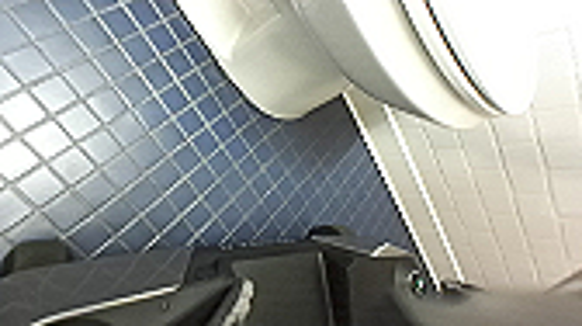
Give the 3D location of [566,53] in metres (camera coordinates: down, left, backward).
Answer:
(-0.218, -0.517, -0.570)

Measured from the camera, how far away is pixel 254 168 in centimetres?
72.0

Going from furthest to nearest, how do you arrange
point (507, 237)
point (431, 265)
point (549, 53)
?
point (431, 265), point (507, 237), point (549, 53)

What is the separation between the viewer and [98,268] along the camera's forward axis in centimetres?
39.0

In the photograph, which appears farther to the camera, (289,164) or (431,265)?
(431,265)

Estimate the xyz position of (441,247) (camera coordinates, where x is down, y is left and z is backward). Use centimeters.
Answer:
(26.6, -54.0, -108.2)

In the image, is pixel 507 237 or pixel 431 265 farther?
pixel 431 265

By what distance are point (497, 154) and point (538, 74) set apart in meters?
0.212

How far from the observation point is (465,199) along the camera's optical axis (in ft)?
2.948

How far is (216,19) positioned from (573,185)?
0.869 metres

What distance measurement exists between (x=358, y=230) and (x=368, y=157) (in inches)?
9.17

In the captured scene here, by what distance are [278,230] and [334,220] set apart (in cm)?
19.7

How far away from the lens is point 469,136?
0.779 metres

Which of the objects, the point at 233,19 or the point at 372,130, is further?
the point at 372,130

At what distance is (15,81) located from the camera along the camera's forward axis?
0.469m

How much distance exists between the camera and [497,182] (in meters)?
0.809

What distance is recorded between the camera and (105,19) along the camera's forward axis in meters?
0.549

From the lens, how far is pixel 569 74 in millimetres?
586

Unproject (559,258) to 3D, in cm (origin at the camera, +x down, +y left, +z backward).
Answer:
(23.4, -73.7, -83.5)

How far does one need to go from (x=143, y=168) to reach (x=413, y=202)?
32.58 inches

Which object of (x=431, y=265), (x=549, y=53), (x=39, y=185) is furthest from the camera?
(x=431, y=265)

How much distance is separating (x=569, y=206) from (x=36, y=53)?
113.2cm

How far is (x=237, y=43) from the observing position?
2.091 ft
